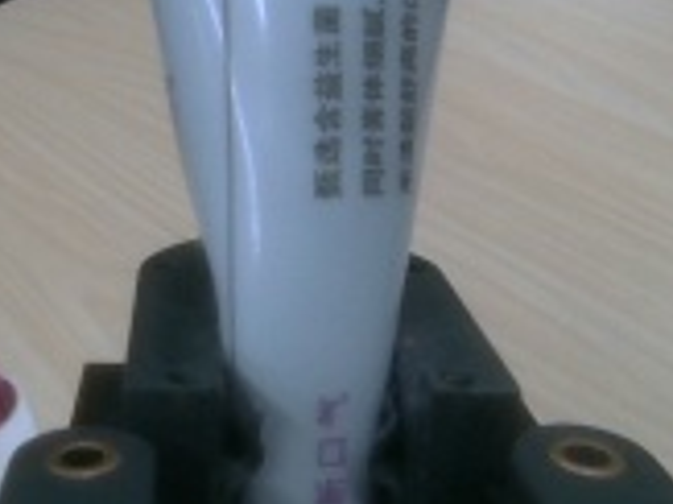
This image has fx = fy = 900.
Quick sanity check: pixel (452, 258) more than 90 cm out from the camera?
No
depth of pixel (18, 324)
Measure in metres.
0.366
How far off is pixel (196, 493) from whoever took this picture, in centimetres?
7.5
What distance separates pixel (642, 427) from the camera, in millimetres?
313
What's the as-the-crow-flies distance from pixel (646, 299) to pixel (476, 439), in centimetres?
29.2
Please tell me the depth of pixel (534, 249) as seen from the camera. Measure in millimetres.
375
